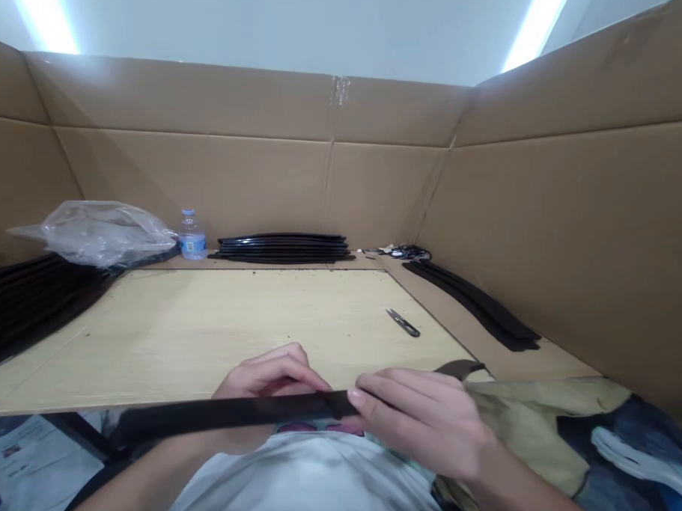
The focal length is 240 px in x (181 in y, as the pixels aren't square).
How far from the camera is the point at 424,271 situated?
75.6 centimetres

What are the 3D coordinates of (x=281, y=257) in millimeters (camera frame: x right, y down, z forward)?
(-192, 10, 731)

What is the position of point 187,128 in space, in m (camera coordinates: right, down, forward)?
(-0.402, -0.444, 0.567)

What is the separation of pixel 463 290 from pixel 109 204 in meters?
0.896

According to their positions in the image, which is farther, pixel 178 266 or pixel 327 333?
pixel 178 266

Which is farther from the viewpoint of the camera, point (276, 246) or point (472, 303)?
point (276, 246)

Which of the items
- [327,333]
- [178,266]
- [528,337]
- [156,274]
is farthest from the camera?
[178,266]

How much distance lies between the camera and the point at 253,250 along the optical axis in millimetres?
706

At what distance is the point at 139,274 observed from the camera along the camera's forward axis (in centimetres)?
54.4

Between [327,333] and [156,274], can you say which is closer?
[327,333]

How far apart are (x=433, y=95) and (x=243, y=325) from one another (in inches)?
33.96

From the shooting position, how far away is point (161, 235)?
52.0 cm

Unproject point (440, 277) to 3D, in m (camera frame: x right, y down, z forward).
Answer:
(0.270, 0.082, 0.724)

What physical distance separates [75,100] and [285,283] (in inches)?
30.77

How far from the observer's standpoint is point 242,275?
0.615 m

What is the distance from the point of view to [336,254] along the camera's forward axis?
0.793 metres

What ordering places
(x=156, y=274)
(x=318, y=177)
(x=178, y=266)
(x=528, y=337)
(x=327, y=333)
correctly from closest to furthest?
(x=327, y=333)
(x=528, y=337)
(x=156, y=274)
(x=178, y=266)
(x=318, y=177)

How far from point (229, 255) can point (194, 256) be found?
0.352ft

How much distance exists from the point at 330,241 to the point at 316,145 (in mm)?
373

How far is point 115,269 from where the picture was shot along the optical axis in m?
0.534

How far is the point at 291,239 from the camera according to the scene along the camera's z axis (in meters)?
0.751

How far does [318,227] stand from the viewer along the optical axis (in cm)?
82.3

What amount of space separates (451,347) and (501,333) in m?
0.126
